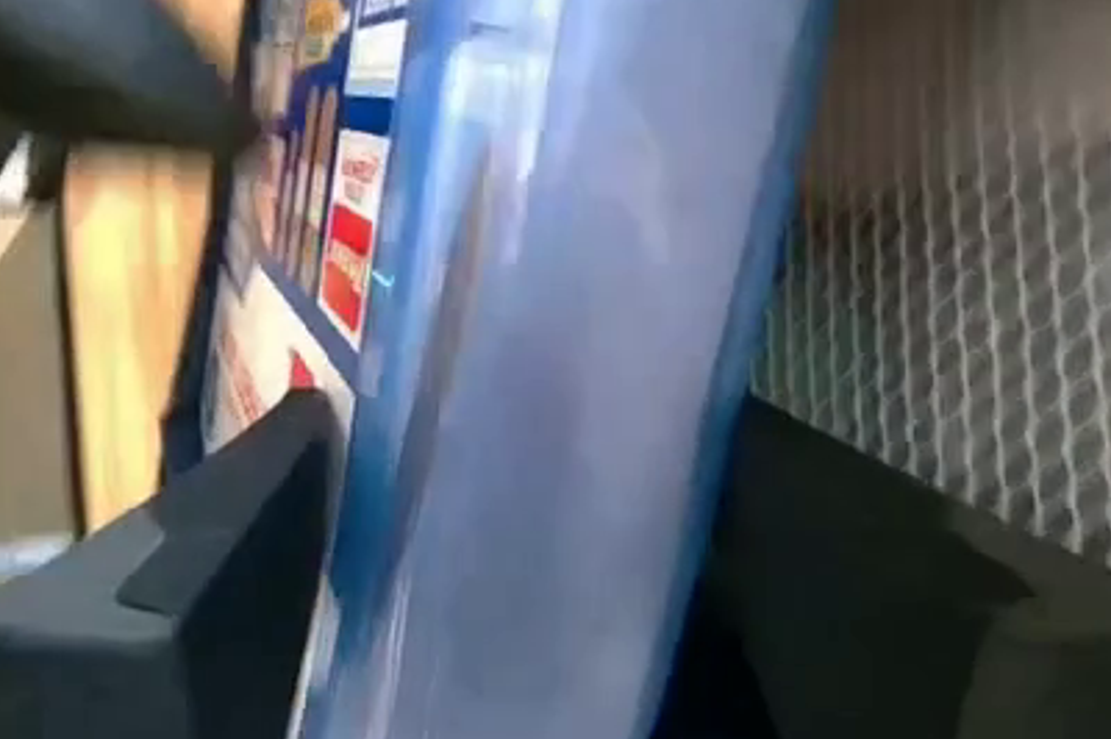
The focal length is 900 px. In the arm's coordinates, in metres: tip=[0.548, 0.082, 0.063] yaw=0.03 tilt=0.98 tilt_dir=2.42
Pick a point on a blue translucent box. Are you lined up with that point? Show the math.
Blue translucent box: pixel (579, 220)
Going straight down, the gripper lands at: (796, 451)
Gap right in the image ≈ 0.024 m (measured in the arm's xy plane; from this camera angle, the point appears left of the landing spot)
Gap up in the image ≈ 0.016 m
Image right, in the arm's axes = (cos(yaw), sin(yaw)) = (cos(0.03), sin(0.03)) = (1.000, 0.030)
Image up, in the arm's axes = (-sin(yaw), cos(yaw)) = (-0.030, 1.000)
Move = gap right × image right + gap up × image up = 0.024 × (1.000, 0.030) + 0.016 × (-0.030, 1.000) = (0.024, 0.017) m
Target = tip + move = (0.548, 0.082) + (0.024, 0.017) = (0.572, 0.099) m
Distance to move = √(0.024² + 0.017²) = 0.029 m
Lined up (within 0.02 m)? 0.029 ≥ 0.02, so no
